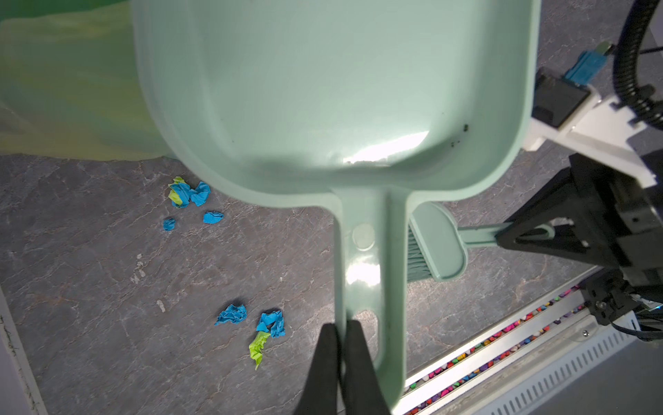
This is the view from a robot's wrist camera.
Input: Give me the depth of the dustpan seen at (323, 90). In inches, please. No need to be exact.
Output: 4 in.
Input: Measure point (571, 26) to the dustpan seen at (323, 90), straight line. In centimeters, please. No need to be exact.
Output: 58 cm.
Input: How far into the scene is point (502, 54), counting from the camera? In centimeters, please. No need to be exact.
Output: 10 cm.
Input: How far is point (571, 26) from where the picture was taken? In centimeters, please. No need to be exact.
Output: 41 cm.
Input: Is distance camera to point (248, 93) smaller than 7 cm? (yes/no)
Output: No.
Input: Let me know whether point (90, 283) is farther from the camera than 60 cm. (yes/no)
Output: No.
